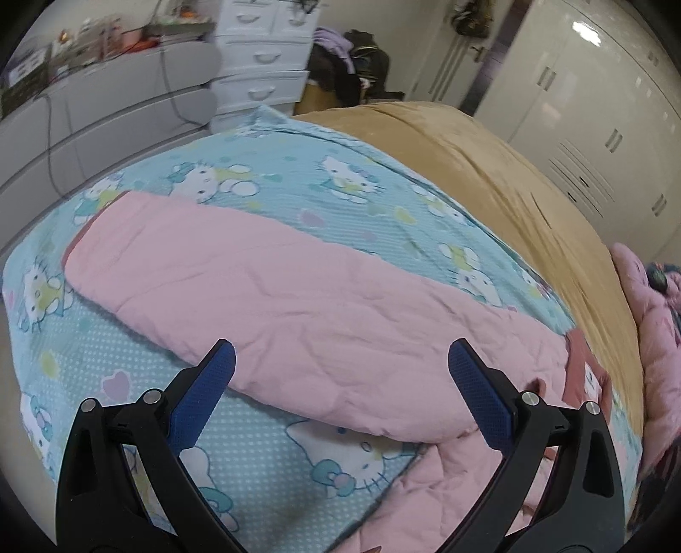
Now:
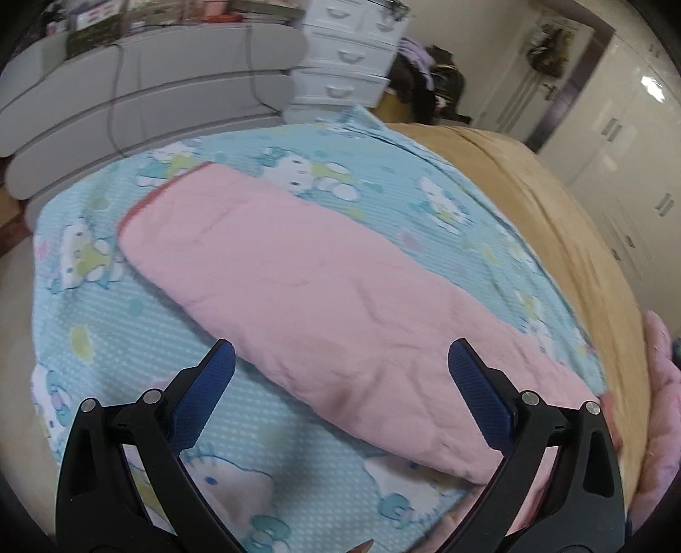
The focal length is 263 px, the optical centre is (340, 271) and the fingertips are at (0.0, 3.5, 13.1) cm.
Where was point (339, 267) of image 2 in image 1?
[229, 255]
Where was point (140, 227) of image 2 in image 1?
[76, 259]
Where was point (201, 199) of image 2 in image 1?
[119, 225]
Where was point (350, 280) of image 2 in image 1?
[242, 265]
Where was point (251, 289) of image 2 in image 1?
[158, 288]
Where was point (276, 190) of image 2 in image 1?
[183, 202]
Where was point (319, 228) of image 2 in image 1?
[212, 226]
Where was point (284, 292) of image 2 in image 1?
[183, 285]
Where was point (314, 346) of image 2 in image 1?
[210, 324]
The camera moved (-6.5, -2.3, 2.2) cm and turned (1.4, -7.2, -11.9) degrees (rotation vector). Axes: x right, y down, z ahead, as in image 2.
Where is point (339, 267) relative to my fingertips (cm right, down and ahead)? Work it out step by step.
Same point in image 1: (229, 255)
Lens distortion: too large to triangulate
Depth by eye ~ 20.8 cm
Right of the camera = (x - centre x) * depth / focal length = (339 - 340) * 20.8 / 263 = -0.1 cm
Down from the camera = (y - centre y) * depth / focal length = (267 - 271) * 20.8 / 263 = -0.3 cm
Offset = (right, down, depth) - fingertips = (-0.1, -0.3, 20.8) - (0.0, 3.5, 13.1) = (-0.1, -3.8, 7.7) cm
Between the fingers? no
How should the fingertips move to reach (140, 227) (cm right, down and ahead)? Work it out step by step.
Same point in image 1: (76, 259)
Lens distortion: too large to triangulate
Depth by eye ~ 17.6 cm
Right of the camera ~ -17.3 cm
Down from the camera ~ -3.8 cm
Offset = (right, down, depth) - fingertips = (-17.3, -3.8, 17.6) - (0.0, 3.5, 13.1) = (-17.3, -7.3, 4.5) cm
Between the fingers? no
